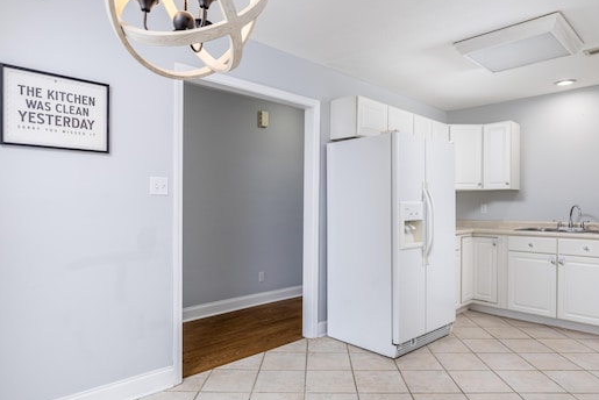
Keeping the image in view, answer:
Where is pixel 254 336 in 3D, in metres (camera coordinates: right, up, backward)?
(-0.40, -1.20, -3.31)

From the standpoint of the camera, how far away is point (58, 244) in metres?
2.00

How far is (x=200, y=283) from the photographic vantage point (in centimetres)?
389

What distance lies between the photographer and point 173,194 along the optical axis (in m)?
2.40

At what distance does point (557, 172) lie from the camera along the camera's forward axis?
3.91m

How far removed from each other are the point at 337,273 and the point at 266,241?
1.50 metres

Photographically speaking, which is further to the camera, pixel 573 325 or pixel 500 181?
pixel 500 181

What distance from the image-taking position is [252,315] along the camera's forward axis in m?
3.94

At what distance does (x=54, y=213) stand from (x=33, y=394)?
3.01 ft

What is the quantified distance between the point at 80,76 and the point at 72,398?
1.71 m

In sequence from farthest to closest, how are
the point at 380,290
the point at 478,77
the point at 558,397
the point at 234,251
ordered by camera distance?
1. the point at 234,251
2. the point at 478,77
3. the point at 380,290
4. the point at 558,397

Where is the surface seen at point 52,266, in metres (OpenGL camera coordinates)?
(-1.26, -0.35, -1.99)

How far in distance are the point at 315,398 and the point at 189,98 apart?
116 inches

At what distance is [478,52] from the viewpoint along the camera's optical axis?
9.14 ft

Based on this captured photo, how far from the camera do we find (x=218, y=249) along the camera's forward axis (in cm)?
404

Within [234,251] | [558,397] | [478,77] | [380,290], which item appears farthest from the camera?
[234,251]

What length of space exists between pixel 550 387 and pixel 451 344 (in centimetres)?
83

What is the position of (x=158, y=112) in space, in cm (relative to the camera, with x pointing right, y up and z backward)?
(-86, 53, -237)

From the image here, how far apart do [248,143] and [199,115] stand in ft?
2.11

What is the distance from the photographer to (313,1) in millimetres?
2298

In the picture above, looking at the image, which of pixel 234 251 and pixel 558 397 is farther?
pixel 234 251

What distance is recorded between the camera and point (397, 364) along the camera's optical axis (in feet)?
8.76

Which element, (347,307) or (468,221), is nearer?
(347,307)
